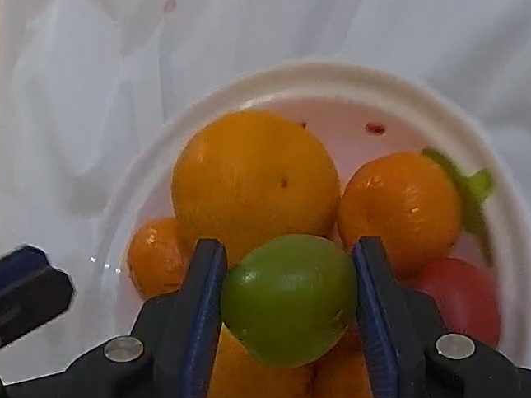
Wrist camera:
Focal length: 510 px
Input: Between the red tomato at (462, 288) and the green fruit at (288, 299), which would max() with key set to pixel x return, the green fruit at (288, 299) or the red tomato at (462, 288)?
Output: the red tomato
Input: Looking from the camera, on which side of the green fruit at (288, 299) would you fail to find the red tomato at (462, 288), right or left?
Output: left
